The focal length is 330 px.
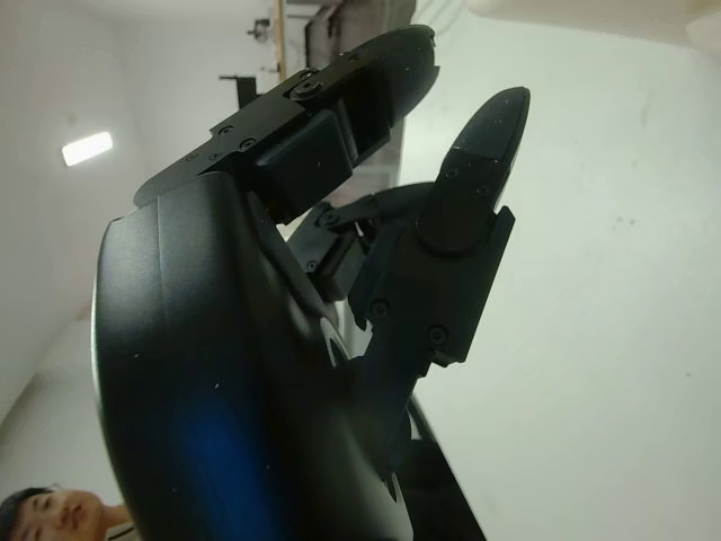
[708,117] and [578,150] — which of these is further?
[578,150]

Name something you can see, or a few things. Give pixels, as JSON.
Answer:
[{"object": "person", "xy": [44, 519]}]

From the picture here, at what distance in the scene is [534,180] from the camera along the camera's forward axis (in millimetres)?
341

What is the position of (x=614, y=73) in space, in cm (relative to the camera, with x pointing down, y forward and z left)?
(-14.2, 25.0, -19.9)

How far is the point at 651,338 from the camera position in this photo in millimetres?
246

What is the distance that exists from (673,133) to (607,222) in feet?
0.249

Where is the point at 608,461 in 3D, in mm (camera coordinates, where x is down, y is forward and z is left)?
(176, 289, -226)

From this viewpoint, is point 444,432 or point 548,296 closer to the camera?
point 548,296

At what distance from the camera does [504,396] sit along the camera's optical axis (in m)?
0.435

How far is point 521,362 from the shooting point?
0.394 meters

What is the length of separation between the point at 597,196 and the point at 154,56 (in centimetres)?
397.2

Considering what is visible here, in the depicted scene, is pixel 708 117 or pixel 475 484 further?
pixel 475 484

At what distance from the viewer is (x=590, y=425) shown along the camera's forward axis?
30.6 cm

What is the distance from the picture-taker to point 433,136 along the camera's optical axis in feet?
1.786

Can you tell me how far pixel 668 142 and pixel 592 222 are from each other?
80mm

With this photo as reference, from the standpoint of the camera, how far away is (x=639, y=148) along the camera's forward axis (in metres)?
0.240

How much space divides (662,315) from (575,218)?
102mm

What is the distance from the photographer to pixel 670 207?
0.224m
